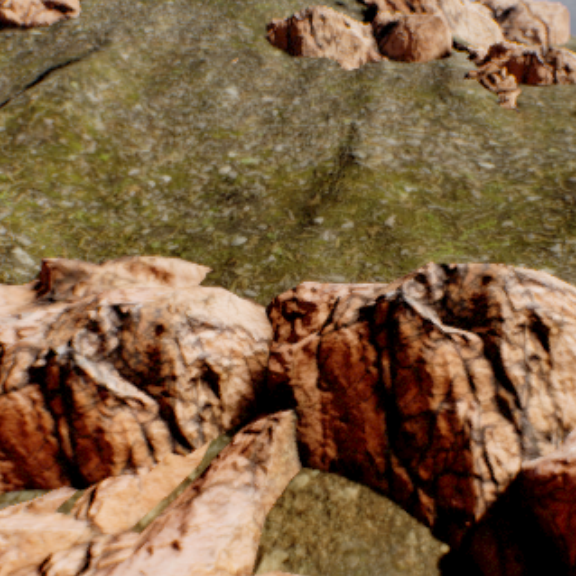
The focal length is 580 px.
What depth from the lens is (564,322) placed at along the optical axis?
993 inches

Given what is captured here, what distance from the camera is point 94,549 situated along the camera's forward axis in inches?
921

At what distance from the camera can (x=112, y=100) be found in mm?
67580

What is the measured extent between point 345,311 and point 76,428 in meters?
13.9

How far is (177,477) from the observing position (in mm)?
26983

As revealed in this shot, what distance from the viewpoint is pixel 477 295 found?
2661cm

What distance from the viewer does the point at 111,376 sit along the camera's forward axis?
28.7 metres

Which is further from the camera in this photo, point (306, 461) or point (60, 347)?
point (60, 347)

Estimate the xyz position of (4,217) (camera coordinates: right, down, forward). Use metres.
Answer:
(-22.63, -5.48, 49.65)

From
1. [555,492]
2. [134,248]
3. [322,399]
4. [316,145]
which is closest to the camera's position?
[555,492]

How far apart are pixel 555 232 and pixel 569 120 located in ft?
80.2

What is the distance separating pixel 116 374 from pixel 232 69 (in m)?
56.1

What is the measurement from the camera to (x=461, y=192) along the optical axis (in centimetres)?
4893

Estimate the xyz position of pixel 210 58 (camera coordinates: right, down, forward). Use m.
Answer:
(-9.66, -29.31, 78.30)

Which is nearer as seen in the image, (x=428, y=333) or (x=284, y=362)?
(x=428, y=333)

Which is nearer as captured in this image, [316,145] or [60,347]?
[60,347]

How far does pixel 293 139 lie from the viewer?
202 feet

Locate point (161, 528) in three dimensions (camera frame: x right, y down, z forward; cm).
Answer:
(-512, 987, 2358)

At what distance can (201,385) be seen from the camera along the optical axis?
29.0 metres

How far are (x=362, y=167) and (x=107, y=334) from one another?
31.1m

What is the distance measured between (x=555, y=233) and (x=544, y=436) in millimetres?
22229

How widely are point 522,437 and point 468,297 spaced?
7.16 meters

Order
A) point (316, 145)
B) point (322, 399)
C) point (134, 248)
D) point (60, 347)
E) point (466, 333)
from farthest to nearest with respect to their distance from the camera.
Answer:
point (316, 145), point (134, 248), point (60, 347), point (322, 399), point (466, 333)
